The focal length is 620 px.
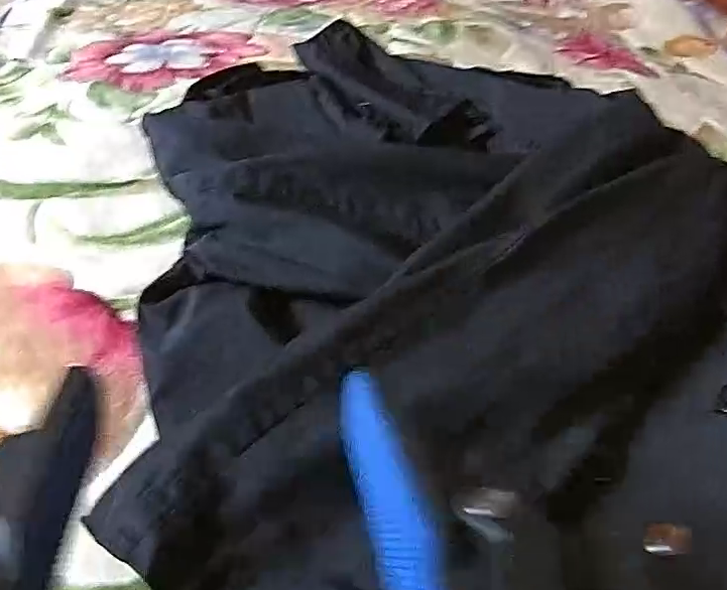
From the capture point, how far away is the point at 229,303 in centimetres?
27.0

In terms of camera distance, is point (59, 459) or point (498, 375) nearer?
point (59, 459)

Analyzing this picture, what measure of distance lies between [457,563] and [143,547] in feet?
0.414

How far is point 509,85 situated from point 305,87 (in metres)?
0.186

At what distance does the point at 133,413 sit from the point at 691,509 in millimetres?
232

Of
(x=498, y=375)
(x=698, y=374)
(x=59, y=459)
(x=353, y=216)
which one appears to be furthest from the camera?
(x=353, y=216)

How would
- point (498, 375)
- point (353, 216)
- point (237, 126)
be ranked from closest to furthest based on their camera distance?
point (498, 375) → point (353, 216) → point (237, 126)

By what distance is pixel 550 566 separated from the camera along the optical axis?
71mm

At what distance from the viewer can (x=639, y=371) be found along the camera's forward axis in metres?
0.262

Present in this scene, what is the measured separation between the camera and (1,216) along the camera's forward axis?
0.333m

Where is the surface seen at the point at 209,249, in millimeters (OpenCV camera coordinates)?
(-74, -22, 292)

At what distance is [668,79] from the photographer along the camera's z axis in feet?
2.180

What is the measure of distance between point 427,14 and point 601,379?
64.5cm

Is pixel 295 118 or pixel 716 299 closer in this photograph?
pixel 716 299

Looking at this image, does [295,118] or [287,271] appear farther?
[295,118]

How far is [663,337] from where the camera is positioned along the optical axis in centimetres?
28.0

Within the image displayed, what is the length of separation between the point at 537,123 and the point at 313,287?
0.290 meters

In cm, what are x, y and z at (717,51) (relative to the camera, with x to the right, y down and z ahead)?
(51.5, -31.2, 72.4)

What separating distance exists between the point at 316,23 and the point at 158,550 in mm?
668

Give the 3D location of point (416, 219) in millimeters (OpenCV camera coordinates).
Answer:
(31, -42, 354)

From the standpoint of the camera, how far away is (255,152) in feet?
1.231

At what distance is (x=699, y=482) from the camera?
0.227 metres

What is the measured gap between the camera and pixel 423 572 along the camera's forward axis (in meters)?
0.075
